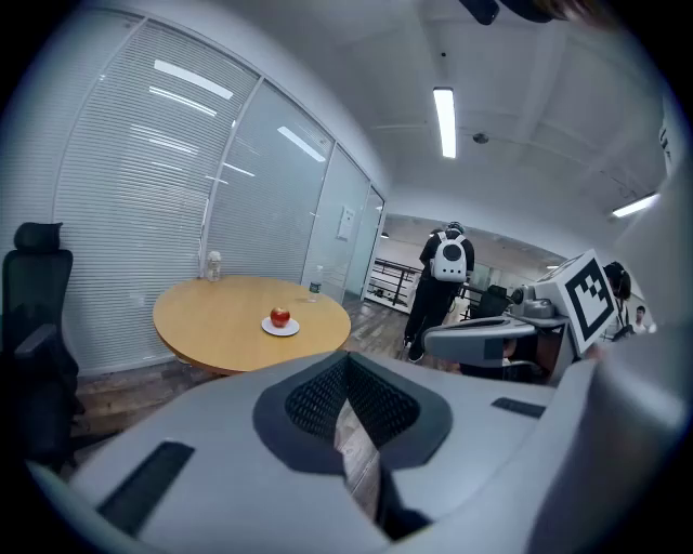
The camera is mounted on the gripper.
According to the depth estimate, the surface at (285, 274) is 5.3 ft from the camera.
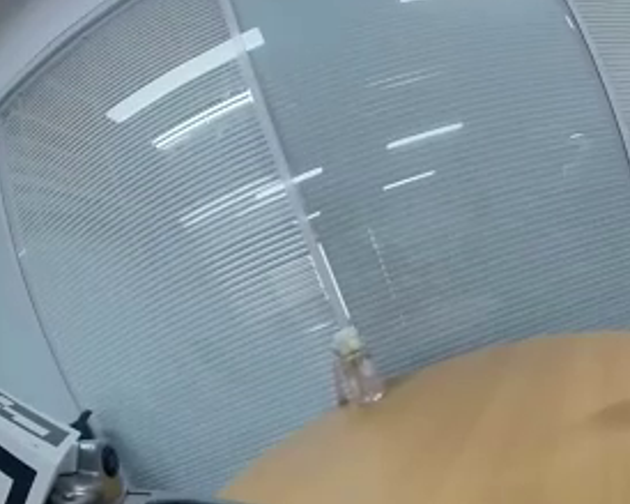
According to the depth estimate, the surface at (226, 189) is 3.6 ft from the camera.
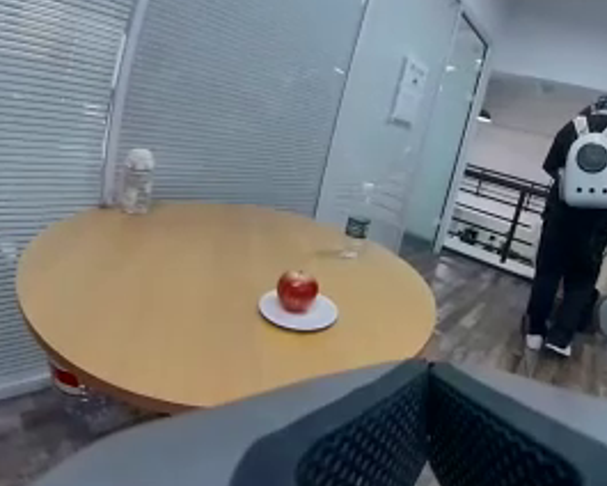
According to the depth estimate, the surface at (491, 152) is 13.5 ft from the camera.
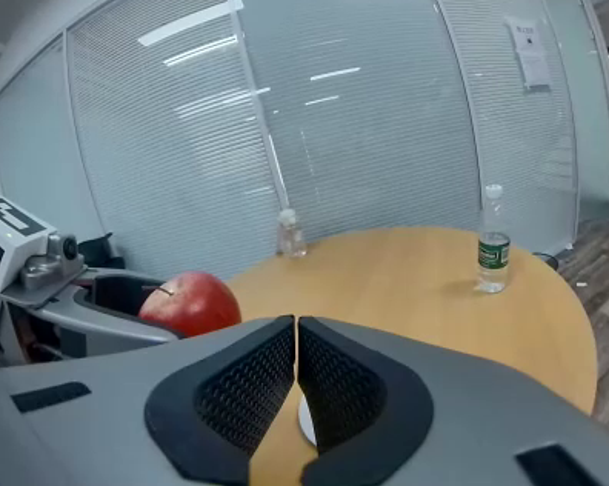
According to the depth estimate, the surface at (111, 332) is 0.3 ft from the camera.
